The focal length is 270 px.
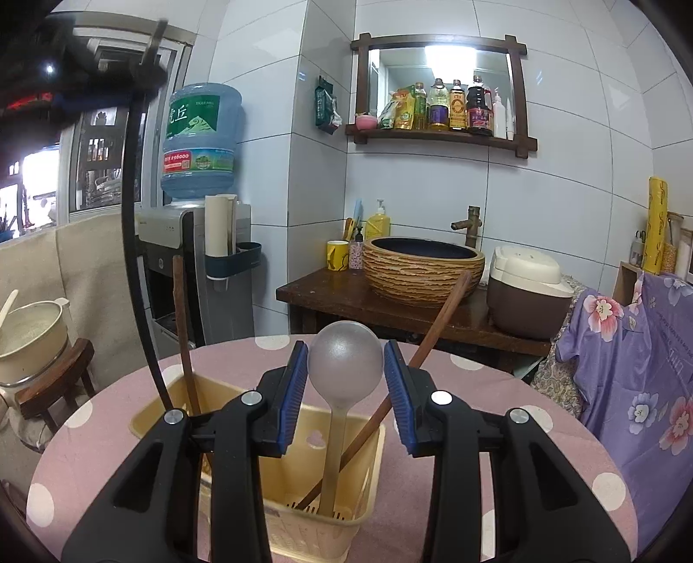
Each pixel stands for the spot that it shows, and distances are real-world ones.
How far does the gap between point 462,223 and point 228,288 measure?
2.668ft

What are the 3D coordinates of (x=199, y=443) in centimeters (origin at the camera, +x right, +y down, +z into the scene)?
(-4.5, 5.0, 6.1)

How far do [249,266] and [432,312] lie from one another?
53.7 cm

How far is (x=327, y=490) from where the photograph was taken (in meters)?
0.099

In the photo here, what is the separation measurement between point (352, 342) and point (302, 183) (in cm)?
80.2

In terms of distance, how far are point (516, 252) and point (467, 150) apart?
0.519m

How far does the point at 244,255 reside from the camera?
73.0 centimetres

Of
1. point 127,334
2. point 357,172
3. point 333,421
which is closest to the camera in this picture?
point 333,421

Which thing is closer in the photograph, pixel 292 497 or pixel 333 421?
pixel 333 421

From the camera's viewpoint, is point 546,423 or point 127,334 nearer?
point 546,423

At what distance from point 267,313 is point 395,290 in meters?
0.485

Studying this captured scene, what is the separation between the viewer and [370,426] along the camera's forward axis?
5.19 inches

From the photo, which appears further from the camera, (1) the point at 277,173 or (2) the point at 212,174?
(1) the point at 277,173

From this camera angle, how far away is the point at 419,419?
7.1 centimetres

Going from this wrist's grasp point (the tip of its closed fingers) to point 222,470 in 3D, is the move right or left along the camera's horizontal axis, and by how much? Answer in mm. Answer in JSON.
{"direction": "left", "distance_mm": 30}

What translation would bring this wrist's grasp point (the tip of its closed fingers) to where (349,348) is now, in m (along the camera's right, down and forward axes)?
(0.000, -0.007, -0.015)

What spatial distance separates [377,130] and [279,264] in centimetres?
62.3

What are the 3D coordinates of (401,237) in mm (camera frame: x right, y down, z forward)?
(203, -158, 954)

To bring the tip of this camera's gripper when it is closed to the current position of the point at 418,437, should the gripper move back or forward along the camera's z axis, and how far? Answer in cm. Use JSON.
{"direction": "back", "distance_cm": 6.4}

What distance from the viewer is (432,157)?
92.7cm

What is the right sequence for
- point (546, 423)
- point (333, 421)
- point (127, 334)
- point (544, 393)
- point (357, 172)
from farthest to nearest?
point (357, 172) → point (127, 334) → point (544, 393) → point (546, 423) → point (333, 421)

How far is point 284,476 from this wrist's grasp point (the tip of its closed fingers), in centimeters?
13.7

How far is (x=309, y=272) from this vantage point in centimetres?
96.9

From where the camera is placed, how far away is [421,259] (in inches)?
24.68

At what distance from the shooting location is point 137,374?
1.079 ft

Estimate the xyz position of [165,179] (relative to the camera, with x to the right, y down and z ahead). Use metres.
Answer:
(-0.565, -0.316, 0.649)

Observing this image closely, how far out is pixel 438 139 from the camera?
86.4 cm
